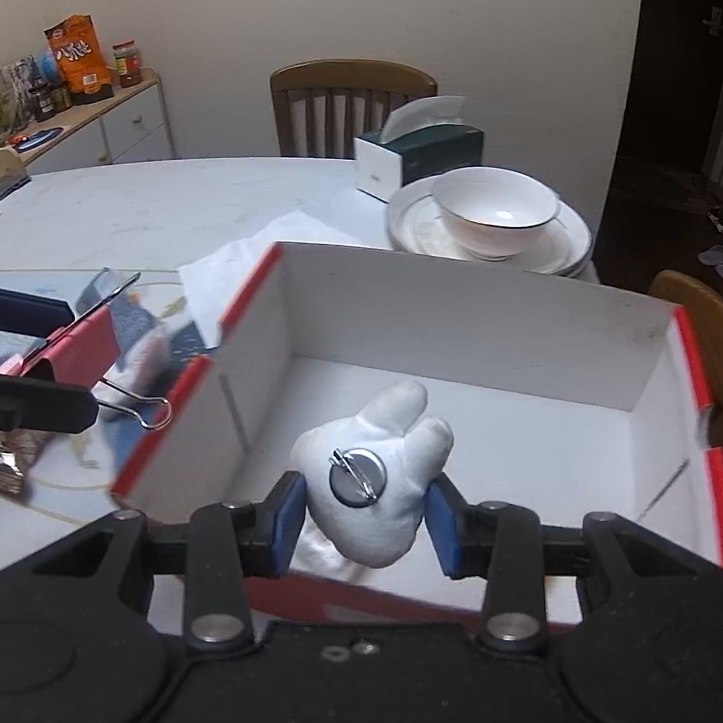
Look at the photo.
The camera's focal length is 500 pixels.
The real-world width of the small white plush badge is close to 46 mm.
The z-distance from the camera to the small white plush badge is 137 mm.
